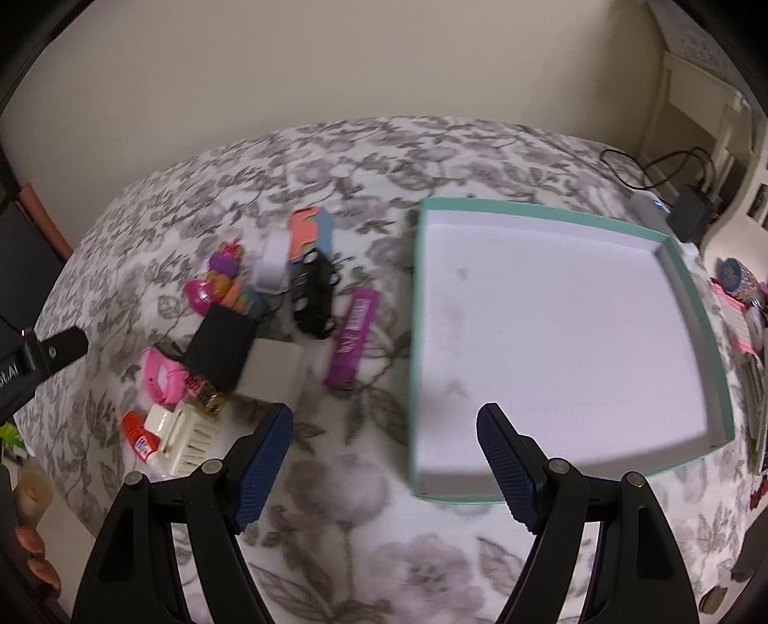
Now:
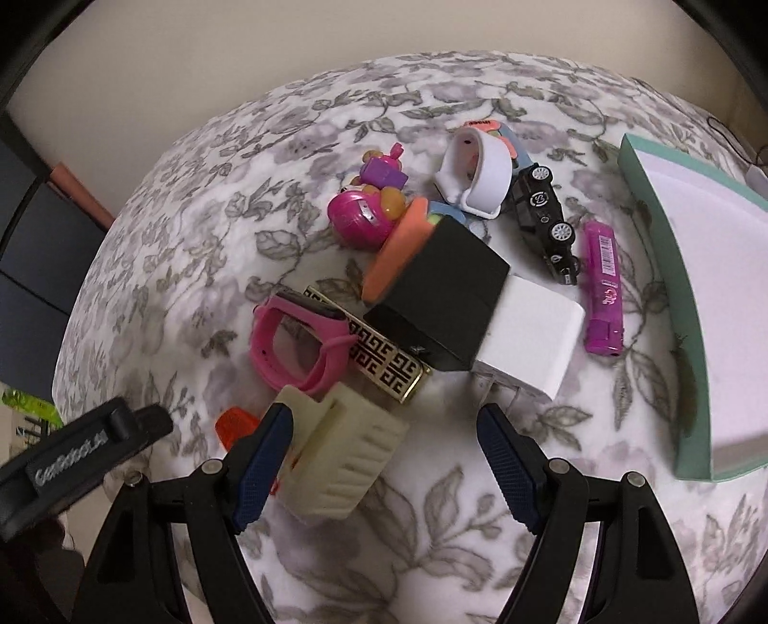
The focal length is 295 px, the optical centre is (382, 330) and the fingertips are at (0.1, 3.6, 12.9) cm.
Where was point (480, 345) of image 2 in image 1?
[236, 379]
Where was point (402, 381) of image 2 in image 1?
[206, 398]
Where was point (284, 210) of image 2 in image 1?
[177, 281]
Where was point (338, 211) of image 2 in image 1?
[188, 292]
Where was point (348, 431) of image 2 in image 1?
[187, 427]
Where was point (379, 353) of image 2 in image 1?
[198, 381]
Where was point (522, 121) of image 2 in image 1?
[355, 197]
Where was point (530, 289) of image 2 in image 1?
[270, 345]
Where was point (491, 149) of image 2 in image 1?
[272, 245]
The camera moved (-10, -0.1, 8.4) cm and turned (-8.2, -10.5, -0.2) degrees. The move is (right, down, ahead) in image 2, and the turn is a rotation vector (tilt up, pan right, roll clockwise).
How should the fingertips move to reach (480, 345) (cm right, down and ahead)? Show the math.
In image 1: (236, 379)
Lens distortion: too large to triangulate
Estimated depth ≈ 10.9 cm
Right of the camera ≈ 3.8 cm
Down from the camera ≈ 0.6 cm
From the fingertips = (right, down, depth) - fingertips = (3.8, 0.6, 10.9) - (0.1, 3.6, 12.9) = (3.7, -3.0, -2.0) cm
Between the fingers? no
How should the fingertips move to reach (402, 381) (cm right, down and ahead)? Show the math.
In image 1: (206, 398)
Lens distortion: too large to triangulate
Estimated depth ≈ 12.4 cm
Right of the camera = (x - centre x) · depth / focal length = (402 - 382) · 12.4 / 295 = 0.8 cm
Down from the camera = (y - centre y) · depth / focal length = (381 - 330) · 12.4 / 295 = 2.1 cm
From the fingertips = (right, down, depth) - fingertips = (0.8, 2.1, 12.4) - (0.1, 3.6, 12.9) = (0.7, -1.5, -0.5) cm
Between the fingers? maybe
